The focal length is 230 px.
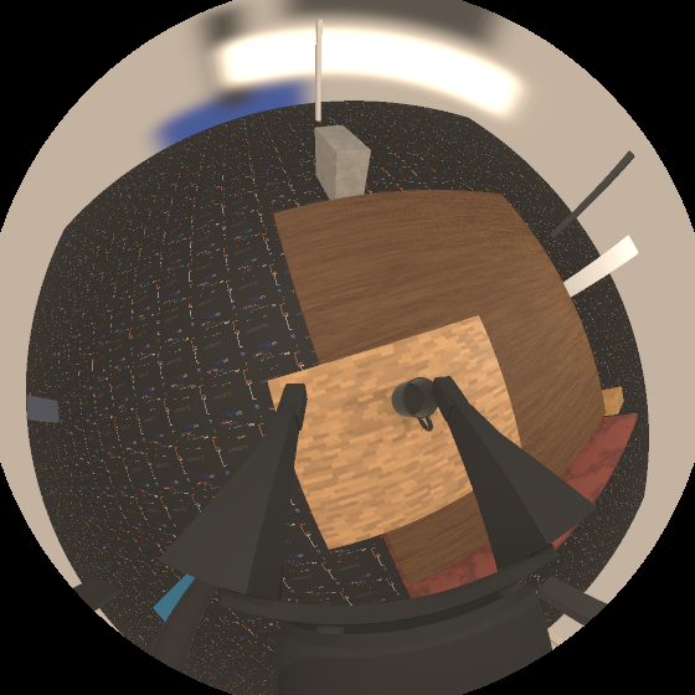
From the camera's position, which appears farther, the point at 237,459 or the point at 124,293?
the point at 124,293

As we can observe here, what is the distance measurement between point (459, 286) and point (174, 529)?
187.3 cm

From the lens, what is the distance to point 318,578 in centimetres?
78.1

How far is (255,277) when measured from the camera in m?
1.204

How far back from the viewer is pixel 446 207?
25.76 inches

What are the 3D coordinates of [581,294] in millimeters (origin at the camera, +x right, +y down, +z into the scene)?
(2481, -559, 1446)

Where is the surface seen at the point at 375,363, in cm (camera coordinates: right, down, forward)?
(6.1, 3.4, 49.2)

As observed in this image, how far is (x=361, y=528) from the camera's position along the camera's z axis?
39.3cm

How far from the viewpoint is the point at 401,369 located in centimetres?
49.2

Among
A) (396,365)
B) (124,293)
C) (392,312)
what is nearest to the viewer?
(396,365)

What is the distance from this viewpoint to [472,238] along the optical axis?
2.042ft

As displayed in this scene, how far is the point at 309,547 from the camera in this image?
0.842 meters

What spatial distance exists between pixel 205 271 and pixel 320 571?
1.905 meters

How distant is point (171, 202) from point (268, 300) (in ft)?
5.510

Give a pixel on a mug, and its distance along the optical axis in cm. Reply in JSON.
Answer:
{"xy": [415, 401], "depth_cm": 47.1}

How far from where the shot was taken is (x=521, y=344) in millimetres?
535

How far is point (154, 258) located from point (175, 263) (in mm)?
294

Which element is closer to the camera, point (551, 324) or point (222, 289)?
point (551, 324)
